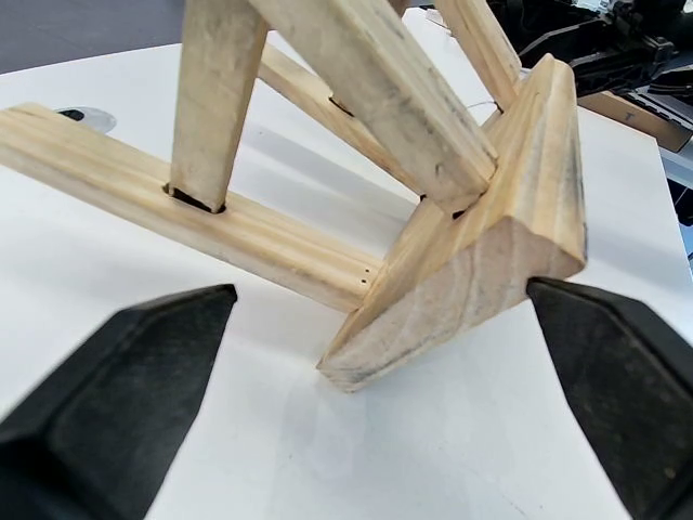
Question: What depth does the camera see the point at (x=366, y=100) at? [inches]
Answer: 3.8 inches

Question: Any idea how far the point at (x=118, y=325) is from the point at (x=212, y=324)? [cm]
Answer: 2.6 centimeters

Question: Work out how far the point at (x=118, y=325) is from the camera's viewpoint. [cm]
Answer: 6.1 centimeters

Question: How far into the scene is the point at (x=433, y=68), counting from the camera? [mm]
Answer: 103 millimeters

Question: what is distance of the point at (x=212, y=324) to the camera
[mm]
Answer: 87 millimeters

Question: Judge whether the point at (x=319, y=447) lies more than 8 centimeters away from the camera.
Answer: yes

